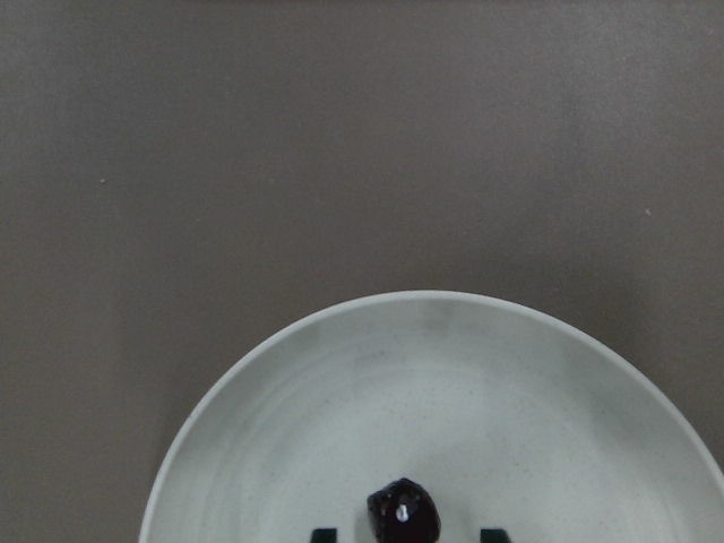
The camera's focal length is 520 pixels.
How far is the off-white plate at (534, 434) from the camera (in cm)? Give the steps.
True size ≈ 16.1 cm
Opposite edges: (190, 417), (681, 417)
Apparent size = 681 - 190 = 491 px
Distance from the camera = focal length × true size / apparent size = 520 × 16.1 / 491 = 17.1 cm
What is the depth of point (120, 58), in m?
0.239
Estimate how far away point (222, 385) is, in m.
0.184
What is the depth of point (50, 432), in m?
0.222
